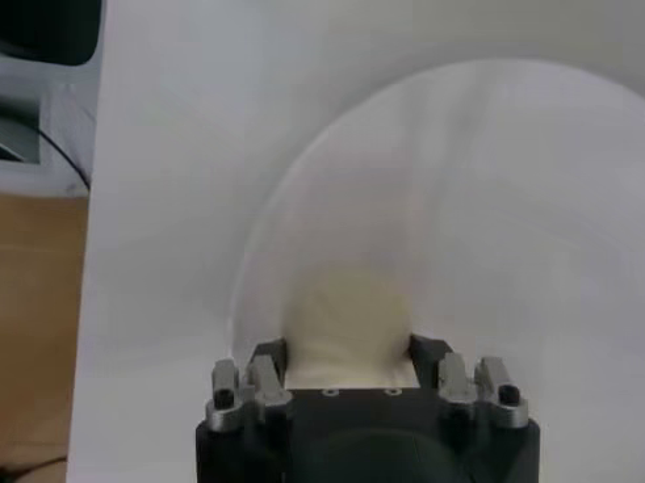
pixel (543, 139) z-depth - 254 mm
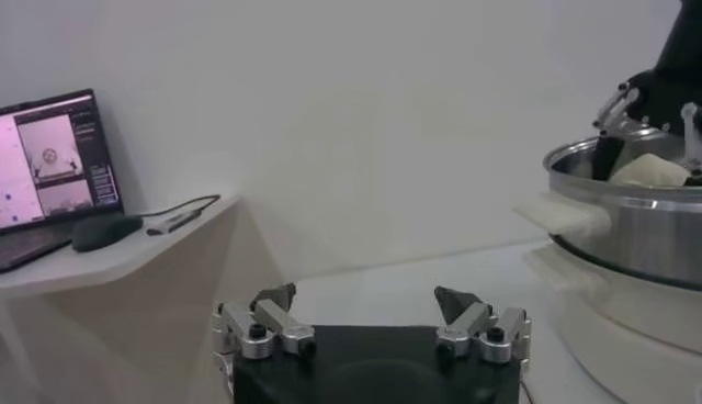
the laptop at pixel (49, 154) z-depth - 733 mm
